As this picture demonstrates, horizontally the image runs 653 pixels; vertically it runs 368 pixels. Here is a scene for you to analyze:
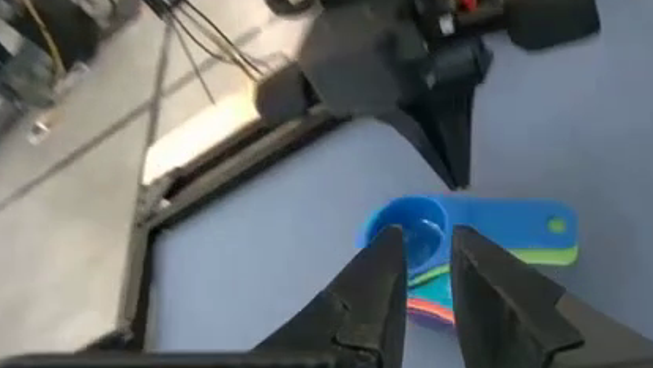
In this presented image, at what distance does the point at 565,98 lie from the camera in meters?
0.393

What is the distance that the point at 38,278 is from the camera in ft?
8.592

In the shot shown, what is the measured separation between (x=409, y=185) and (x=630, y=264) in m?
0.188

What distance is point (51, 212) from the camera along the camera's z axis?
2973 millimetres

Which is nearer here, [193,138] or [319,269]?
[319,269]

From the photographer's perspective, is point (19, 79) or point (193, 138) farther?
point (19, 79)

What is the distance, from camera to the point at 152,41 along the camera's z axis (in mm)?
3587

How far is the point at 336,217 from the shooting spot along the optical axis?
469mm

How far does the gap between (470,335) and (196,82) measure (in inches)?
115.99

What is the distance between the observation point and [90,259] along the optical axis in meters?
2.450

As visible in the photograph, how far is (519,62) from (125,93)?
128.95 inches

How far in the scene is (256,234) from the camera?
20.53 inches

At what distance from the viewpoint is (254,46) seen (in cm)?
280.4

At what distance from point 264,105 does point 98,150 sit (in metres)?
3.084

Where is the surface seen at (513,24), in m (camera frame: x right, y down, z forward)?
(0.085, -0.072, 0.220)

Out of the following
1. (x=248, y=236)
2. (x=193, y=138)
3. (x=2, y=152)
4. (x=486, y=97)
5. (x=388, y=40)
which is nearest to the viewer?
(x=388, y=40)

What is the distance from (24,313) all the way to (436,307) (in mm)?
2685

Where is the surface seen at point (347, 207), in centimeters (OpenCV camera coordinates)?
(2.1, 2.1, 46.9)

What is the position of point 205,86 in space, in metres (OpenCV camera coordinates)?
(-0.630, -0.520, 2.760)

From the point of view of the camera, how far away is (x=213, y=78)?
9.177 feet

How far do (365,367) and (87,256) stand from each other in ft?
8.785

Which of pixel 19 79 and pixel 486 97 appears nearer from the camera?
pixel 486 97

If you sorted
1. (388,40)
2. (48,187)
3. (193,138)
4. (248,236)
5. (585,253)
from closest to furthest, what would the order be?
(388,40) → (585,253) → (248,236) → (193,138) → (48,187)
